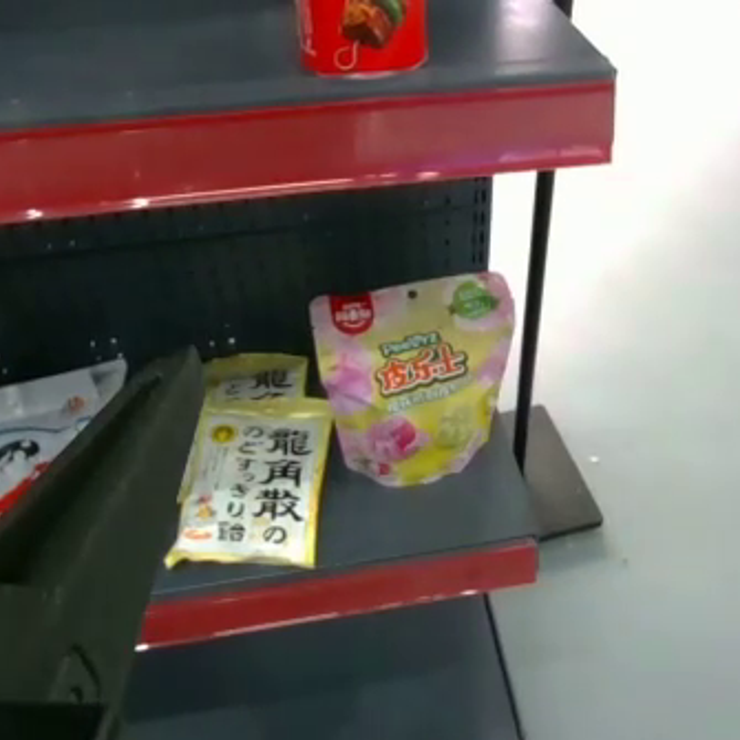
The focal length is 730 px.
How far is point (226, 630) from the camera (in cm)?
65.6
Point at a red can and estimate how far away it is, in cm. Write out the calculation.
Location: (339, 54)
Opposite edges: (301, 38), (427, 38)
Size in the image = 427 - 301 = 126 px
Real size ~ 6.2 cm
Distance = focal length * real size / size in the image = 730 * 6.2 / 126 = 35.9 cm
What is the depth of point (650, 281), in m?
1.811
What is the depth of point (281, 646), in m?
1.025
